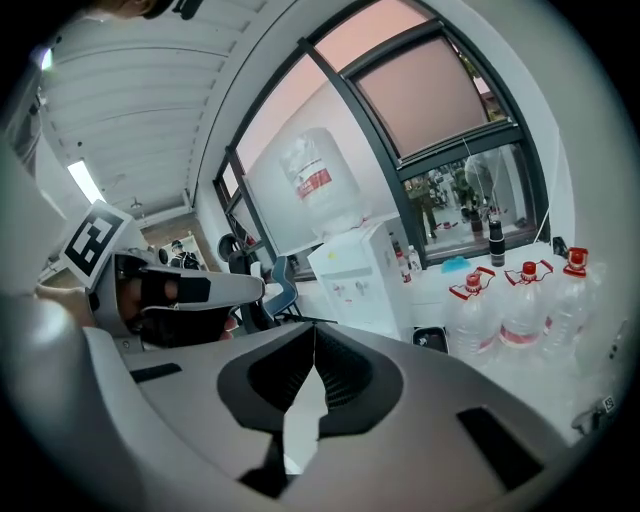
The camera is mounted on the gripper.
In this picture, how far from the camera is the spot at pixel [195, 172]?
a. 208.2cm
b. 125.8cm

a

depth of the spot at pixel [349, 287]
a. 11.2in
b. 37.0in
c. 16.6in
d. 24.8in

d

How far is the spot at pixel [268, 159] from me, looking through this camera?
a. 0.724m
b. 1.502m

b

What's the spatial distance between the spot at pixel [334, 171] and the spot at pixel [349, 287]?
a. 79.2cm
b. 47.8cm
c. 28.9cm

b

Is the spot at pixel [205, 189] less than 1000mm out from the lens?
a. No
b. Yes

a

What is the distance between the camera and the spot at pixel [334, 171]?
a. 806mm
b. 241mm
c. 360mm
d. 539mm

d

